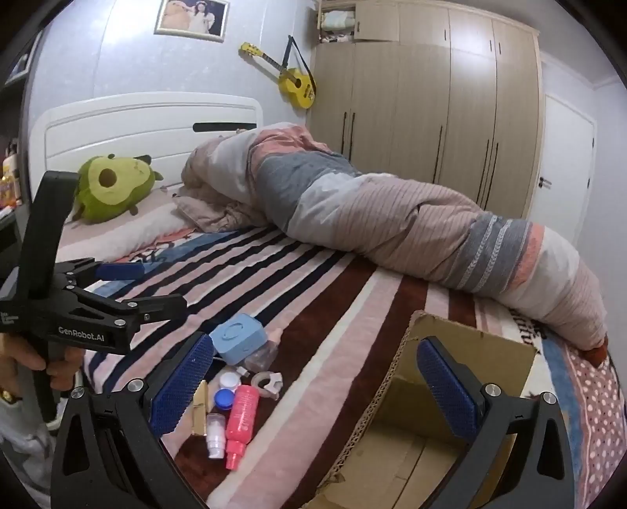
If you stretched a string from the spot at (245, 178) straight to the spot at (198, 244), how long would it be? Roughly is fine. Write numbers in words.
twenty-six centimetres
If you stretched a string from the spot at (216, 209) straight to the spot at (322, 408), how long would it be? Roughly is fine. Write numbers in words.
seventy-five centimetres
If you stretched a string from the spot at (170, 138) straight to the spot at (485, 235), how long would it be? Roughly is fine. Write numbers in words.
one hundred thirty-two centimetres
Is the spot at (216, 209) in front of the spot at (485, 235), as seen from the camera?
no
